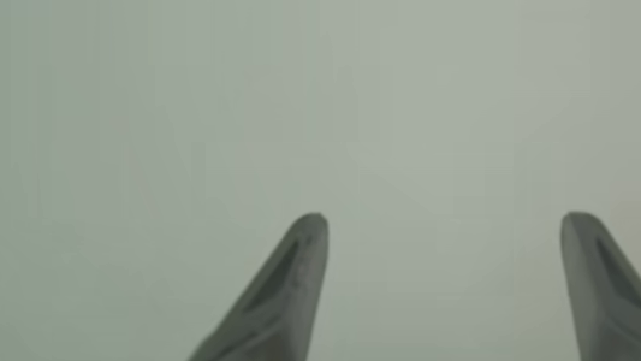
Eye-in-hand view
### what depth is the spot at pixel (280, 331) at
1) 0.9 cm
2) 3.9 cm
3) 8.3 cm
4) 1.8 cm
3) 8.3 cm

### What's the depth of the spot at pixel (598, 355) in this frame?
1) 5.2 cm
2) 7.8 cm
2) 7.8 cm

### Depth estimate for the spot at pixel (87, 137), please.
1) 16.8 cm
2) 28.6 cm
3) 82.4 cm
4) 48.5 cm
4) 48.5 cm

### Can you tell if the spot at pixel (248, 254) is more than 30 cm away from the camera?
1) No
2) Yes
2) Yes

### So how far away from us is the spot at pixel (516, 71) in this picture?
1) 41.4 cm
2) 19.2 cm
1) 41.4 cm

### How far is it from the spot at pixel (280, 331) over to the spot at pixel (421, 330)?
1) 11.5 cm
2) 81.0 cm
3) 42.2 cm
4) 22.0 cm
3) 42.2 cm

